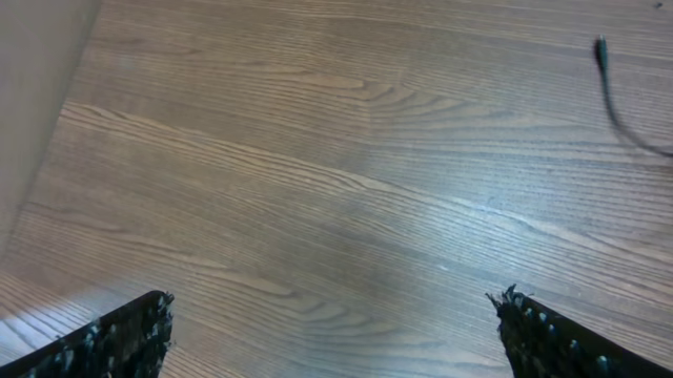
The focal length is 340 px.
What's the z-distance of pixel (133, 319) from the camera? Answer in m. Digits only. 0.080
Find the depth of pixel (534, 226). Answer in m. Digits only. 0.384
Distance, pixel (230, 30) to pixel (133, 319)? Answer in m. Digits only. 0.517
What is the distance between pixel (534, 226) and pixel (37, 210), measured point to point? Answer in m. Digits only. 0.705
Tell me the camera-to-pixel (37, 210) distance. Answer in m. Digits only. 0.526
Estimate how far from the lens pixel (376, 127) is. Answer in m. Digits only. 0.439
